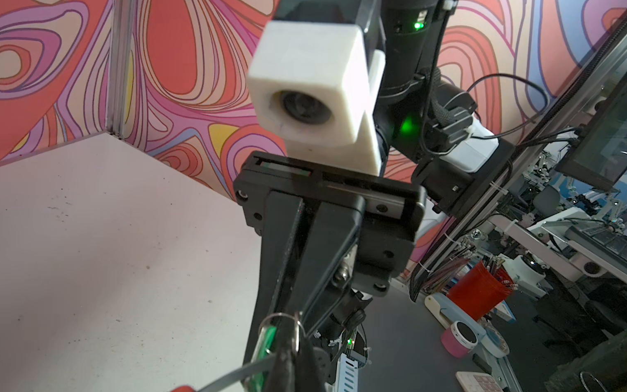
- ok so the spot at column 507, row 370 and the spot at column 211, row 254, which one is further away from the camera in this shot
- The spot at column 507, row 370.
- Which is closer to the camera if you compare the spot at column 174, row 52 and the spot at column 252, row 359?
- The spot at column 252, row 359.
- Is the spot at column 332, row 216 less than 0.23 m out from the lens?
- Yep.
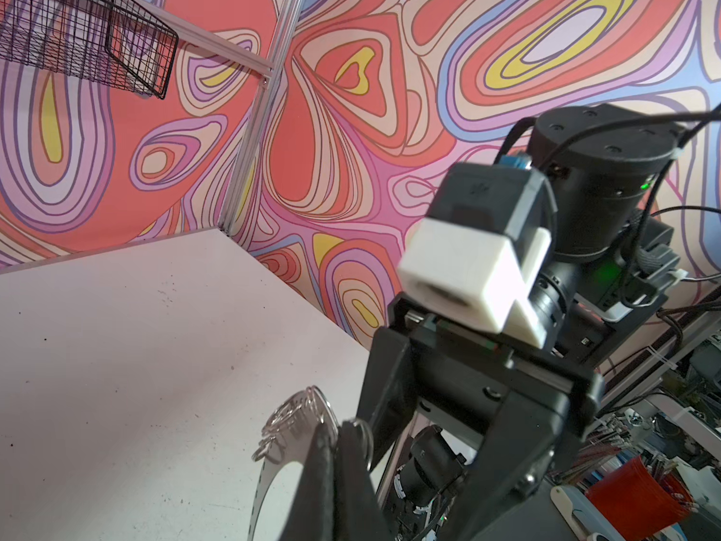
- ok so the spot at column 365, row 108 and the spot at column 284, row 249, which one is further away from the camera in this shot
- The spot at column 284, row 249.
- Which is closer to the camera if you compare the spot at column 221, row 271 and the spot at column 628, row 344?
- The spot at column 628, row 344.
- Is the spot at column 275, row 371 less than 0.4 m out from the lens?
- Nope.
